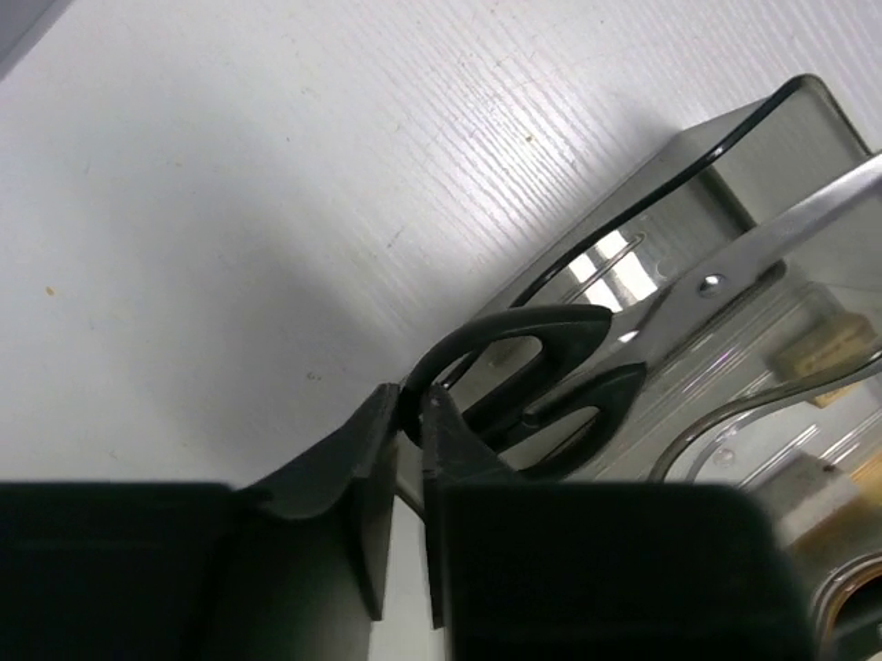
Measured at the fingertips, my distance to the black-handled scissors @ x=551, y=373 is 4.1cm.
